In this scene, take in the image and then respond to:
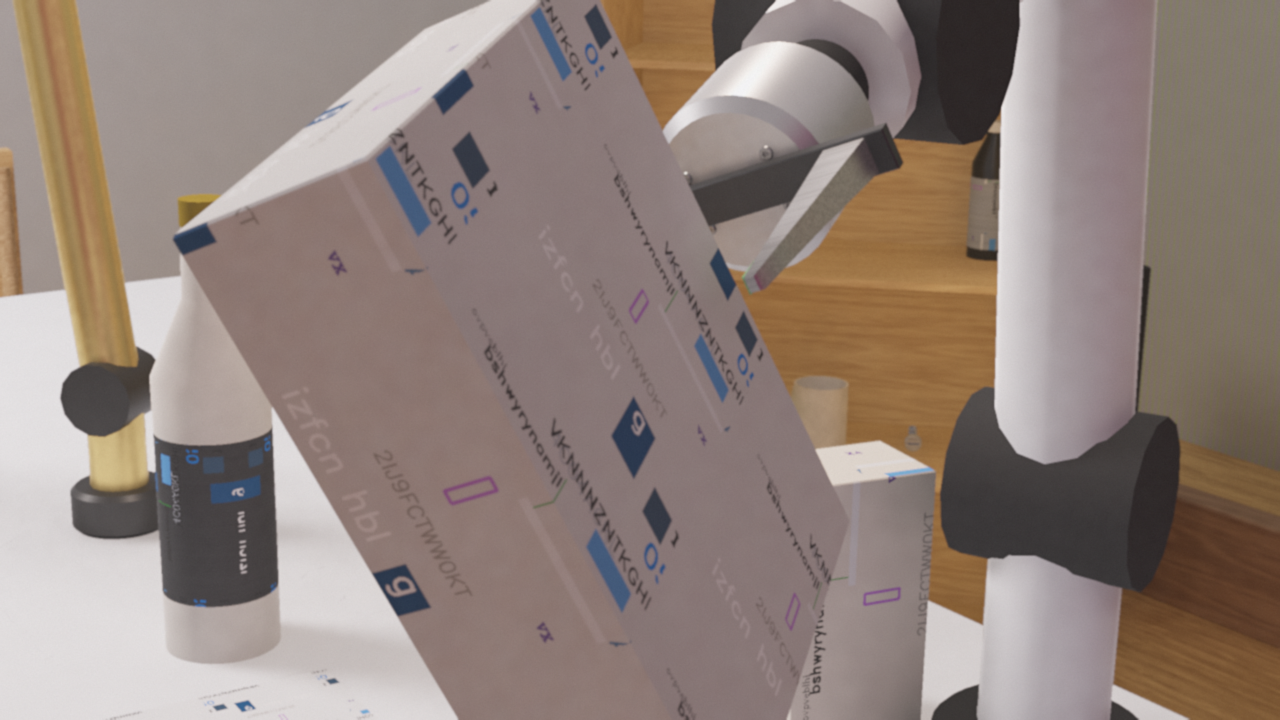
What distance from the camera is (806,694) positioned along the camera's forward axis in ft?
3.389

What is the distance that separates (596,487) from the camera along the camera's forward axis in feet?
1.499

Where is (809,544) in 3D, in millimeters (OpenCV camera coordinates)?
(55, 60, 573)

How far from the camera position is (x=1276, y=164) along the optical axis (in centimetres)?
399.6

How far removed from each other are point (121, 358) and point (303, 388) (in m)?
0.966

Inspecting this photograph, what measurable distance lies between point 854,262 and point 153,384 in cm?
137.4

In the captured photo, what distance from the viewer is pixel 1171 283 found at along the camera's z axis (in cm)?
428.8

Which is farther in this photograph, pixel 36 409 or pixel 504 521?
pixel 36 409

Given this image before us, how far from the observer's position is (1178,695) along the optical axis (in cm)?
295.0

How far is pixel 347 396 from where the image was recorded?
0.438 m

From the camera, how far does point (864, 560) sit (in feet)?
3.367

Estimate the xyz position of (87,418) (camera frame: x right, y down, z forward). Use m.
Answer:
(-0.421, 0.045, 1.352)

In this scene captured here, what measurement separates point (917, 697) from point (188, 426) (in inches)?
18.96

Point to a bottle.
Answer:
[213,485]

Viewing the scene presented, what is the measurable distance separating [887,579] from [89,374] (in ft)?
2.131

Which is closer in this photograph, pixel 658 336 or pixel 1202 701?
pixel 658 336

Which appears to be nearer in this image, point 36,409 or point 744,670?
point 744,670

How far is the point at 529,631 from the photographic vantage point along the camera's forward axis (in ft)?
1.499
